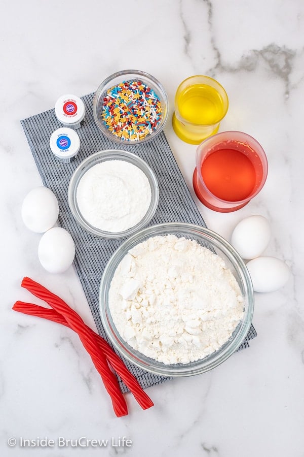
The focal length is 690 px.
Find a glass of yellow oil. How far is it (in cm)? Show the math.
Pixel: (198, 108)
Opposite edges: (188, 142), (209, 76)
Size in pixels = √((209 − 188)² + (142 − 76)²) = 69 px
Physical size ≈ 8.6 cm
Depth = focal length × physical size / size in pixels = 690 × 8.6 / 69 = 86.0 cm
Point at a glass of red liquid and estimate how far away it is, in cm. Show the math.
Pixel: (229, 171)
Opposite edges: (211, 208), (245, 133)
Size in pixels = √((245 − 211)² + (208 − 133)²) = 82 px
Physical size ≈ 10.0 cm
Depth = focal length × physical size / size in pixels = 690 × 10.0 / 82 = 84.1 cm
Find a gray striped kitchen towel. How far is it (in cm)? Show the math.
Pixel: (88, 242)
Opposite edges: (53, 110), (169, 378)
Size in pixels = √((169 − 53)² + (378 − 110)²) = 292 px
Physical size ≈ 36.0 cm
Depth = focal length × physical size / size in pixels = 690 × 36.0 / 292 = 85.1 cm
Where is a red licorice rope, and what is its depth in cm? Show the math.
Pixel: (101, 345)
Opposite edges: (17, 301), (152, 402)
Size in pixels = √((152 − 17)² + (402 − 301)²) = 169 px
Physical size ≈ 20.0 cm
Depth = focal length × physical size / size in pixels = 690 × 20.0 / 169 = 81.7 cm
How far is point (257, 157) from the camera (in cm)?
83.3
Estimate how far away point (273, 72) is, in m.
0.89
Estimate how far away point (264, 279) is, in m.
0.81
